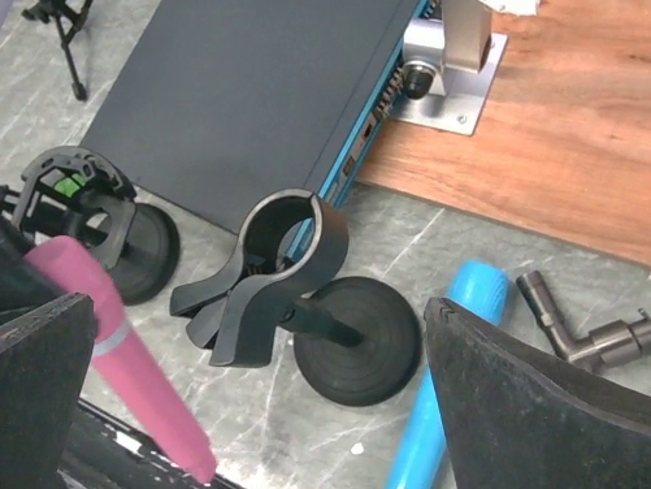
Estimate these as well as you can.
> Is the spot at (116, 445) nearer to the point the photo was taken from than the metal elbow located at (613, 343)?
no
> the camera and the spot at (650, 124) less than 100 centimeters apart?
yes
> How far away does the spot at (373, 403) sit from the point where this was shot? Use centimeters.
It's about 47.1 centimeters away.
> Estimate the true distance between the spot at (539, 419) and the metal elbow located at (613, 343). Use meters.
The distance is about 0.375 meters.
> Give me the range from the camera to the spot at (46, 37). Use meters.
I'd estimate 0.728 meters.
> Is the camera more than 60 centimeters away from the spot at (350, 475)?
no
